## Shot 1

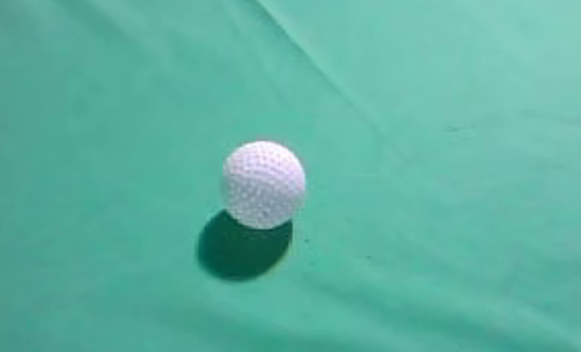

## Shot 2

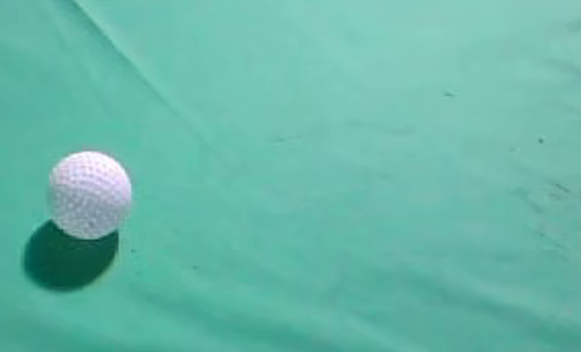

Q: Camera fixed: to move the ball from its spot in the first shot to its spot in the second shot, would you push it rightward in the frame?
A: no
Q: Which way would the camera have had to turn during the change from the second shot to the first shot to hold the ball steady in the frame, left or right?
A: right
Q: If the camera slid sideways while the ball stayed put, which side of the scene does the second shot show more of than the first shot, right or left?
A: right
